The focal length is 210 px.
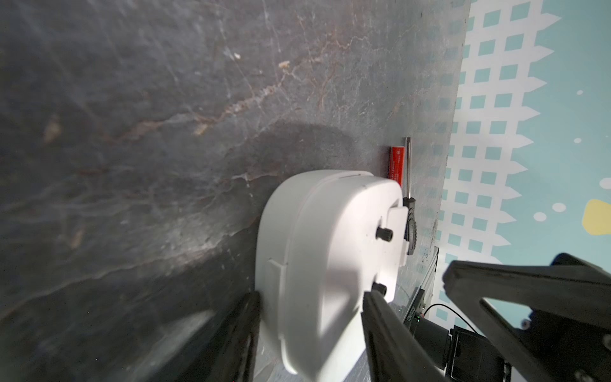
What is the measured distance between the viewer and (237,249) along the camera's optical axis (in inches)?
3.56

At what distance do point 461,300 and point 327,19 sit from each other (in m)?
0.175

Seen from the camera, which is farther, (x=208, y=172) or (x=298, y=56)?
(x=298, y=56)

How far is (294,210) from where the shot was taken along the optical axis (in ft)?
0.293

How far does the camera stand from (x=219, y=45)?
0.073 metres

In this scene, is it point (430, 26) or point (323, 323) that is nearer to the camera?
point (323, 323)

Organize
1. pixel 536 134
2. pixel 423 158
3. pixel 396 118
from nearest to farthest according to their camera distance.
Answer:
pixel 396 118, pixel 423 158, pixel 536 134

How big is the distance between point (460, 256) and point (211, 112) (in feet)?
2.493

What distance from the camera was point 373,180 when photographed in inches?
4.09

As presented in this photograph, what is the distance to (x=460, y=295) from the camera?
0.442 feet

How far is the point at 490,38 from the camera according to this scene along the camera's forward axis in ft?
1.723

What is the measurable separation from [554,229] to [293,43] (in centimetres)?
71.7

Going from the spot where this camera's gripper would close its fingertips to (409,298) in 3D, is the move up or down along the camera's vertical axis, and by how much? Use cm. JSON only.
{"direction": "down", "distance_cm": 15.1}

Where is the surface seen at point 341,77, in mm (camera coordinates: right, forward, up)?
(21, 132, 63)

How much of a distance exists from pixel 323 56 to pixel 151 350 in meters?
0.138

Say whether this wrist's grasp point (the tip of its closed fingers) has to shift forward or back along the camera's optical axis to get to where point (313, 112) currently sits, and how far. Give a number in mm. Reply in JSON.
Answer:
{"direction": "forward", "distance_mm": 21}

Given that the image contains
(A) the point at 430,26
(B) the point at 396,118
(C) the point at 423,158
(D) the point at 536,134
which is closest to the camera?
(B) the point at 396,118

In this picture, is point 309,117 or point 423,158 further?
point 423,158

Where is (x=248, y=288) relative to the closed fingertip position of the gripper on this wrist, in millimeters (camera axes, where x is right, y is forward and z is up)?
(-28, 3, 6)

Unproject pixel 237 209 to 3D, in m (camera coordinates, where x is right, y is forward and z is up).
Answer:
(-0.029, 0.088, -0.009)

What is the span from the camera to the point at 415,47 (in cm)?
22.9

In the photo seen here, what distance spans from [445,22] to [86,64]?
427 millimetres

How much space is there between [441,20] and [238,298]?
0.399 m

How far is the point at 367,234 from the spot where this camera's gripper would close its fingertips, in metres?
0.040

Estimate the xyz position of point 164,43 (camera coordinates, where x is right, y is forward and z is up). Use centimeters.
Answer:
(-4.1, 6.1, 3.8)

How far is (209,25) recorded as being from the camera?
0.229ft

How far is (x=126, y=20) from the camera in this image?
5.4 cm
